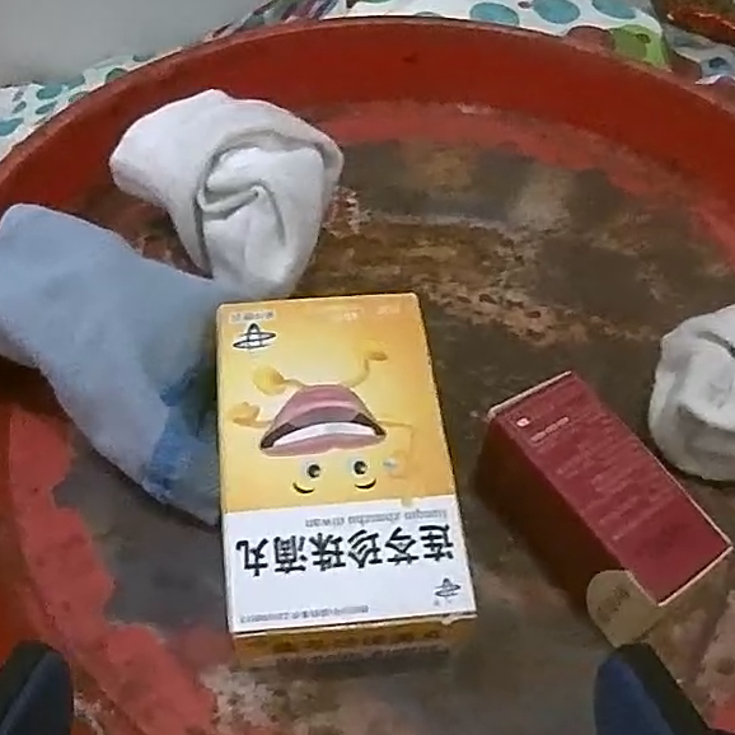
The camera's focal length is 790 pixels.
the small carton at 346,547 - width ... 0.051 metres.
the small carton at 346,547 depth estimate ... 0.163 metres.
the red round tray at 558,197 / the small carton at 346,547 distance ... 0.188 metres.
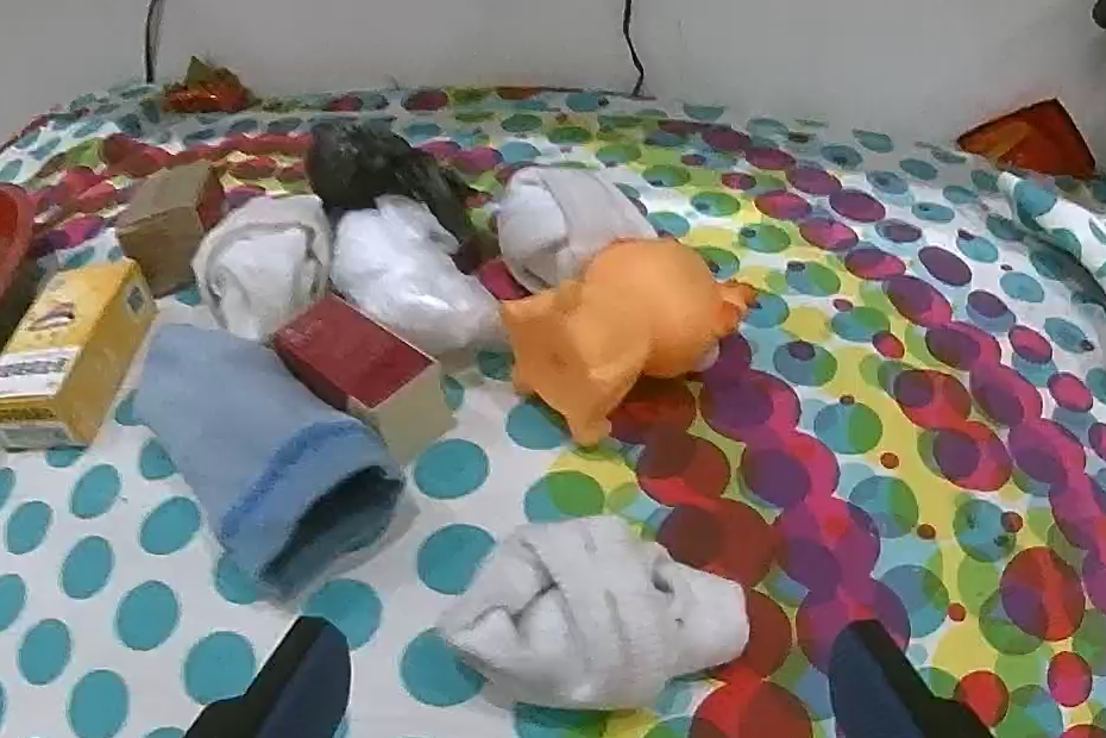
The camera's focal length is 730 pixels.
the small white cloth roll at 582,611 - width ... 0.058 metres.
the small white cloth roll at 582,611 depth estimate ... 0.165 metres.
